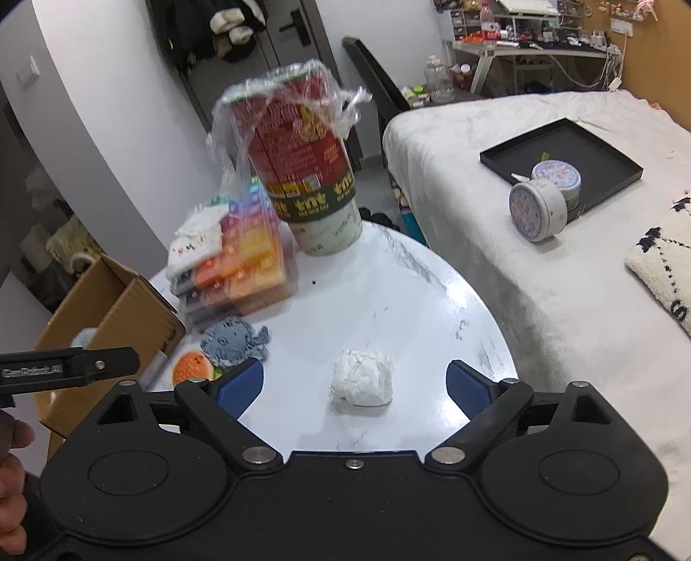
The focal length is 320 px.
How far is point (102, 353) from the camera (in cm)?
14.7
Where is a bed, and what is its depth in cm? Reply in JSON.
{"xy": [561, 281], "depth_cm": 55.0}
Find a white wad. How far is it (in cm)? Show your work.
Location: (362, 381)
Edge pixels: (333, 375), (392, 383)
Apparent span = sqrt((392 - 333)**2 + (383 - 375)**2) = 60 px
Real span ~ 4.6 cm
Depth = focal length * real span / apparent span = 320 * 4.6 / 60 = 24.5 cm
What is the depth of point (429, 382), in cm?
24.5
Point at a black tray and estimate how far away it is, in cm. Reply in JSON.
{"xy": [562, 155], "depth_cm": 77.8}
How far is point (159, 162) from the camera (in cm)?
103.4
